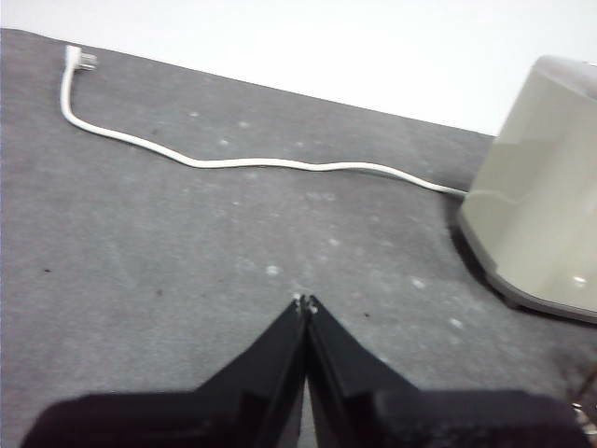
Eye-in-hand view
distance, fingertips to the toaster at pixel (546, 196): 0.263 meters
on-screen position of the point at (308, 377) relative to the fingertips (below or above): below
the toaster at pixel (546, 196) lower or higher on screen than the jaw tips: higher
